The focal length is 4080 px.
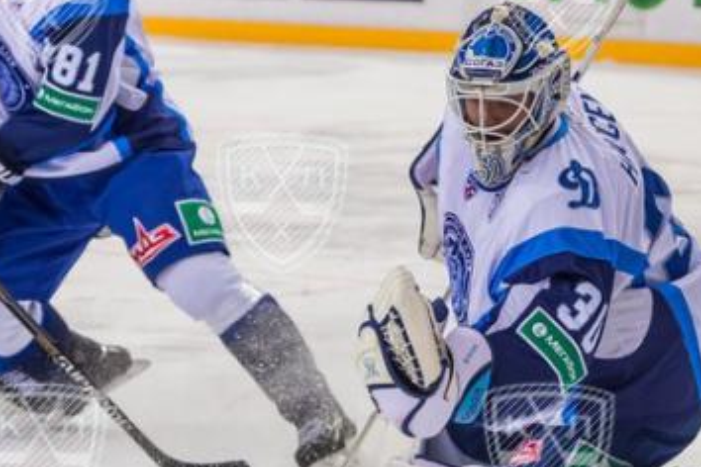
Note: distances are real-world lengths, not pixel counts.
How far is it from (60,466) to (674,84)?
331 inches

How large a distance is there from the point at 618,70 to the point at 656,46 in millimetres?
222

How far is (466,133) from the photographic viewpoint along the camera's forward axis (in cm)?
536

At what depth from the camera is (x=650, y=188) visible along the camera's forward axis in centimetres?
562

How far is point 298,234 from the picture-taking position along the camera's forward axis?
10537 mm

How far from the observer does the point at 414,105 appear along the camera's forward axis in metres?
14.4

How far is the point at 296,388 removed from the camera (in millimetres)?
6782

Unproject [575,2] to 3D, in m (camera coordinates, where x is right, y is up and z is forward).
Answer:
(0.82, 0.84, 14.83)

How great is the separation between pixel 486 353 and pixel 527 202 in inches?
8.6

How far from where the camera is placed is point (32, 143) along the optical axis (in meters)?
6.58

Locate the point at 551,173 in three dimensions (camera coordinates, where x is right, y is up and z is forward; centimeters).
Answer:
(26, 8, 527)

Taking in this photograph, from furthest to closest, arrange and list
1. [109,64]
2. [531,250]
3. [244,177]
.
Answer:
[244,177] → [109,64] → [531,250]

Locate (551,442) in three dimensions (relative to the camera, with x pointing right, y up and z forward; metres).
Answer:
(0.27, -0.28, 5.39)

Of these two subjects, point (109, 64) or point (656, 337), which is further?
point (109, 64)

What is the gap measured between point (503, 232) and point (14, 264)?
1945mm

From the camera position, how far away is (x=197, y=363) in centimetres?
809

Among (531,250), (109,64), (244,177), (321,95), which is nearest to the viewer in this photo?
(531,250)

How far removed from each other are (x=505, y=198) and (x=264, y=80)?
1031cm

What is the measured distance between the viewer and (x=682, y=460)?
6793 millimetres

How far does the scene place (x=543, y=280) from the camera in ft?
16.8

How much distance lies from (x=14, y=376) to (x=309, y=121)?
254 inches

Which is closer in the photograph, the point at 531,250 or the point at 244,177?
the point at 531,250

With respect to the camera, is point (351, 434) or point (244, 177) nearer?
point (351, 434)
